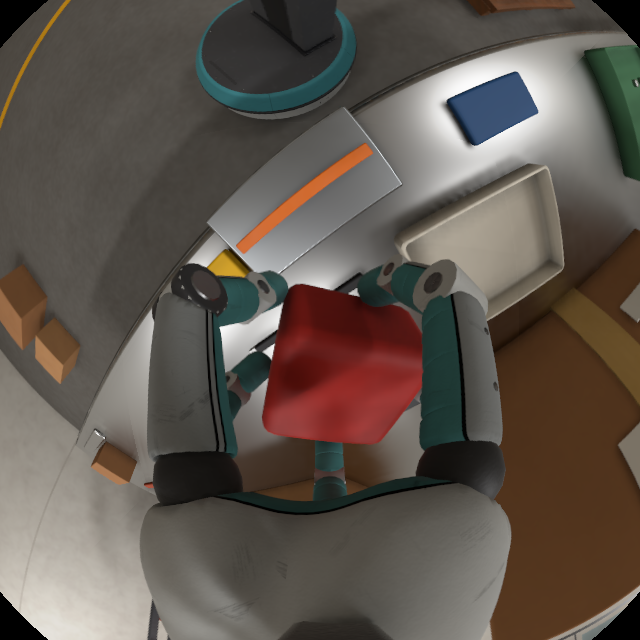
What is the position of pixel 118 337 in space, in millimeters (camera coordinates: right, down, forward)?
(-1489, 129, 1454)

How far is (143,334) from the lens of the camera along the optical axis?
38.5 cm

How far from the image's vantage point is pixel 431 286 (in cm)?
6.7

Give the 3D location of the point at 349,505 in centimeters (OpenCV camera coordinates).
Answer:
(0.5, 3.0, 3.3)

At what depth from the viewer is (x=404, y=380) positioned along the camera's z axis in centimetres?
10.0

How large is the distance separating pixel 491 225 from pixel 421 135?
0.158m

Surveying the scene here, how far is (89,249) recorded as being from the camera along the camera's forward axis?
108.2 cm

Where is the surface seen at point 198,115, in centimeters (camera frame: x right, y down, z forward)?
(-54.7, -92.1, 78.2)

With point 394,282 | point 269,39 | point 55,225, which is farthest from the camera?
point 55,225

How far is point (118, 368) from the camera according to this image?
438mm

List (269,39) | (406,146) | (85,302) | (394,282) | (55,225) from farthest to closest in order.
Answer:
1. (85,302)
2. (55,225)
3. (269,39)
4. (406,146)
5. (394,282)

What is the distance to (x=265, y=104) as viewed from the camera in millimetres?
635

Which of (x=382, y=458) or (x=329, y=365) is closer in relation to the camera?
(x=329, y=365)

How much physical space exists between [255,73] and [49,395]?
14.888 feet

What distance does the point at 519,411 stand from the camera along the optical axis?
0.303 m

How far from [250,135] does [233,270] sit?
3.088ft

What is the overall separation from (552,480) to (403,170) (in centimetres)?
46.4

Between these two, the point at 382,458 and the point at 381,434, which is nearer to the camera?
the point at 381,434

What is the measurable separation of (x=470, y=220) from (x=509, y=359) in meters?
0.273

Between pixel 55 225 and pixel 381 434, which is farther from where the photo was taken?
pixel 55 225

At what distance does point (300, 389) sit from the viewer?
0.100 m

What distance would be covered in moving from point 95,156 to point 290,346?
5.525 ft

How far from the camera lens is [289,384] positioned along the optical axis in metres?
0.098
